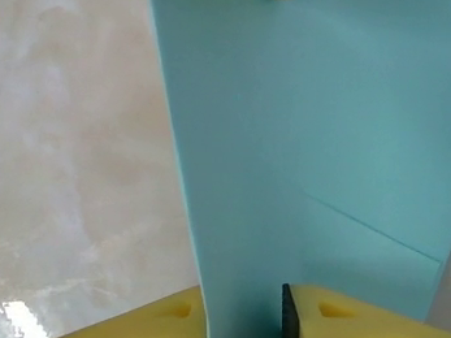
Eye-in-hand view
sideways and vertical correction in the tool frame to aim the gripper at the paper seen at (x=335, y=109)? 19 mm right, 22 mm up
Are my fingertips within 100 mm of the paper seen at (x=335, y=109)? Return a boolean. True
